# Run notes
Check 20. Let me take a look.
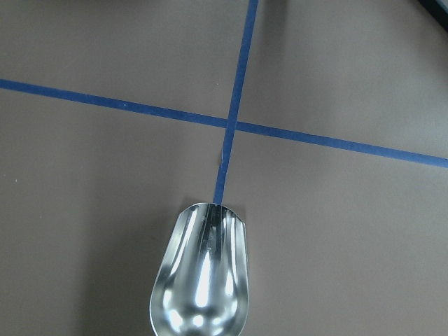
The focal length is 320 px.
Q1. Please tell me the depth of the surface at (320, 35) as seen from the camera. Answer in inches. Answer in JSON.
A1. {"answer_in": 14.2}

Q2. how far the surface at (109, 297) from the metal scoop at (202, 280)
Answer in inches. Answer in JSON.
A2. {"answer_in": 4.3}

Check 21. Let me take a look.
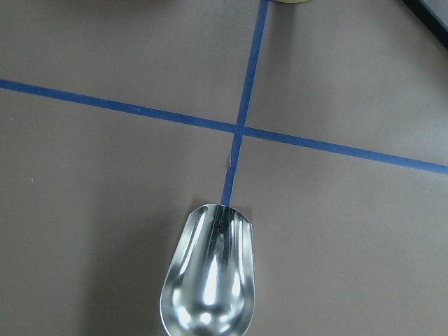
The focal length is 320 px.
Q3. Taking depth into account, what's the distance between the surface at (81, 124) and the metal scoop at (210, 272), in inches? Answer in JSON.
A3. {"answer_in": 8.7}

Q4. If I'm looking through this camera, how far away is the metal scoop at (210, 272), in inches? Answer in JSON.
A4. {"answer_in": 13.6}

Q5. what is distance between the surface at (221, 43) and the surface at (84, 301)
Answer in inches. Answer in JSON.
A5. {"answer_in": 13.1}

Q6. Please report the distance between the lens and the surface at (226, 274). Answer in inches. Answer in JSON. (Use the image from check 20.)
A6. {"answer_in": 13.2}

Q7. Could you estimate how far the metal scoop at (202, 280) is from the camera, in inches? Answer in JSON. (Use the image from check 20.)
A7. {"answer_in": 13.0}

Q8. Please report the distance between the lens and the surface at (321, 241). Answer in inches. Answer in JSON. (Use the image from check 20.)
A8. {"answer_in": 14.2}

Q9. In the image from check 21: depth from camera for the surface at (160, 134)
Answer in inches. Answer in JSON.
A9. {"answer_in": 14.6}

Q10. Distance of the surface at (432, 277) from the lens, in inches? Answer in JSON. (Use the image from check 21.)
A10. {"answer_in": 14.9}

